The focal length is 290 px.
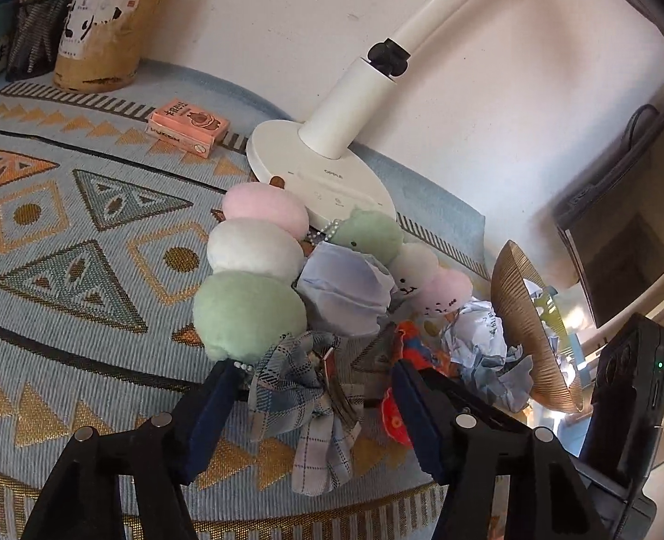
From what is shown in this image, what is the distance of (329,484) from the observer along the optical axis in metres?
0.105

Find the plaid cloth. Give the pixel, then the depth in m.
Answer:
[308,397], 0.102 m

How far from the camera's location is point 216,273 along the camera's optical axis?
12.6cm

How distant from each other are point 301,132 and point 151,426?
0.267 metres

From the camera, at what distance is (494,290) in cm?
32.2

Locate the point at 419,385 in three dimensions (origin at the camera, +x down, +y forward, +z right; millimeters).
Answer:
(41, 95, 32)

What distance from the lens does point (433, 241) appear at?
1.156 feet

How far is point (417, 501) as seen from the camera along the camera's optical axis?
129mm

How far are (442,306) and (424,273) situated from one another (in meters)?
0.032

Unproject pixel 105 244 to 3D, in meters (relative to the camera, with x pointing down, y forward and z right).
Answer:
(-0.015, 0.111, -0.112)

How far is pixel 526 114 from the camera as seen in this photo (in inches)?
11.74

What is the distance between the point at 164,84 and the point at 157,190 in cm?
17.1

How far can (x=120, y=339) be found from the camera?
0.094 m

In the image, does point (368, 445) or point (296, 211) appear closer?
point (368, 445)

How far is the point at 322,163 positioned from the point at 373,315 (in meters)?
0.166

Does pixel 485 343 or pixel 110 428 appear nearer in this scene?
pixel 110 428

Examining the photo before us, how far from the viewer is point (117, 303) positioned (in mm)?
101

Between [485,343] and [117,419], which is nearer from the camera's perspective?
[117,419]
